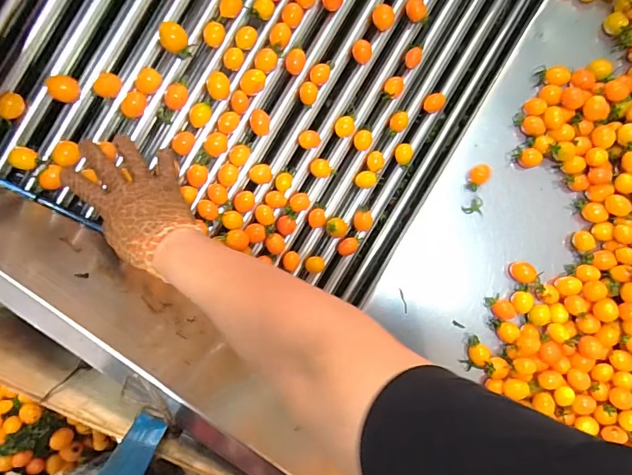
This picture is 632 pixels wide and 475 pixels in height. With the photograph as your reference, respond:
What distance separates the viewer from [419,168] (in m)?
0.62

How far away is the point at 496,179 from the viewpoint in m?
0.56

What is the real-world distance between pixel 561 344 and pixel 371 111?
1.245 feet

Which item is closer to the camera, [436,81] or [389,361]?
[389,361]

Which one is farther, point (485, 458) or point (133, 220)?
point (133, 220)

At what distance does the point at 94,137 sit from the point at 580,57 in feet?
2.04

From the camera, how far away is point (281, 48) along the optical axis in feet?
1.62

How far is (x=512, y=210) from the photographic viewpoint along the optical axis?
560 millimetres

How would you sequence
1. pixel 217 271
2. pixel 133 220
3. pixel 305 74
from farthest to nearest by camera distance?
pixel 305 74 > pixel 133 220 > pixel 217 271

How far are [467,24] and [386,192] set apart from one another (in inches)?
10.16

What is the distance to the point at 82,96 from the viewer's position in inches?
17.39

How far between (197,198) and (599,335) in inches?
20.54

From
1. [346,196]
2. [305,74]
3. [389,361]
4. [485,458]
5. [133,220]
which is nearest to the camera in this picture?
[485,458]

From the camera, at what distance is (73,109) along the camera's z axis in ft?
1.45

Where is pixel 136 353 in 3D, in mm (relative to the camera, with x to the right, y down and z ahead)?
(-150, 97, 347)

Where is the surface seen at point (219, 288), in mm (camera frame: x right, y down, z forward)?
(-68, 36, 296)

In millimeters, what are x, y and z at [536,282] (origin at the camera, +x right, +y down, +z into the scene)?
(283, 58, 535)

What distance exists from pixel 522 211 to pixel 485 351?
19.3 centimetres

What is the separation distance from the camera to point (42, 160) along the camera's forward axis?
0.44 metres

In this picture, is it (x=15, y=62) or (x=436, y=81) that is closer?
(x=15, y=62)

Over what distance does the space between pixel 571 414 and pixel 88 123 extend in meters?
0.66

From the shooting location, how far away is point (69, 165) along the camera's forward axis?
1.453 feet

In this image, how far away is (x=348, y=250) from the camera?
58.8cm
